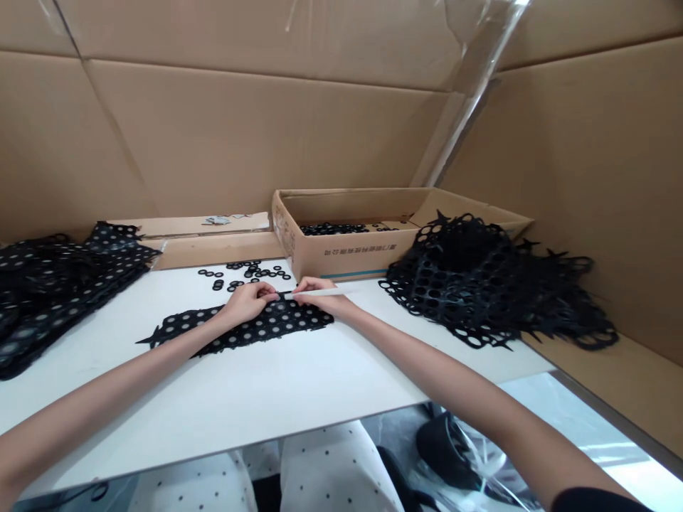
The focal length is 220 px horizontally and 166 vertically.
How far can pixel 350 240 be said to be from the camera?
1.292 feet

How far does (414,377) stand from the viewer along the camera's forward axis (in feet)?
1.027

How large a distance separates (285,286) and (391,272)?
0.768 feet

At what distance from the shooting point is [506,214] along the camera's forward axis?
1.901ft

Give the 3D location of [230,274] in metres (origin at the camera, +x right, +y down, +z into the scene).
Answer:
(-0.244, 0.054, 0.455)

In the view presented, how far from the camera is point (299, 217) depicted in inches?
24.62

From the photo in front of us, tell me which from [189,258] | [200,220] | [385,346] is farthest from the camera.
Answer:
[200,220]

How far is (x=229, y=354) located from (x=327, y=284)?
202mm

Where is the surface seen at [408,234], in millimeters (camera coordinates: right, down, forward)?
(114, -51, 430)

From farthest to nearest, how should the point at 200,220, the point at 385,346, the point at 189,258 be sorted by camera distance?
the point at 200,220 → the point at 189,258 → the point at 385,346

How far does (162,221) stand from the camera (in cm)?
61.2

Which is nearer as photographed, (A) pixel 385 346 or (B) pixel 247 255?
(A) pixel 385 346

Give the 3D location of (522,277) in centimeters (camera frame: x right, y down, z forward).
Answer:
(30.1, 4.9, 45.1)

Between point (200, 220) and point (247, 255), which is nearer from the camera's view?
point (247, 255)

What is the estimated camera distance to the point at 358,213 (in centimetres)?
69.9

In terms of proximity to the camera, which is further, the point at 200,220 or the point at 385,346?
the point at 200,220

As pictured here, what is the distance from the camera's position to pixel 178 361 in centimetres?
24.4

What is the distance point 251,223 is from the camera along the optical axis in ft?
2.235

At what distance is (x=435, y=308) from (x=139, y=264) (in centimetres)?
58.6

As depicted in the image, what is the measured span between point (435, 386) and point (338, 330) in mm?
147

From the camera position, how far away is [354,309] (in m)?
0.368

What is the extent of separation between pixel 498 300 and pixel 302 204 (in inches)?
19.28

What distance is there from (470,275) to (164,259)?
63.7 cm
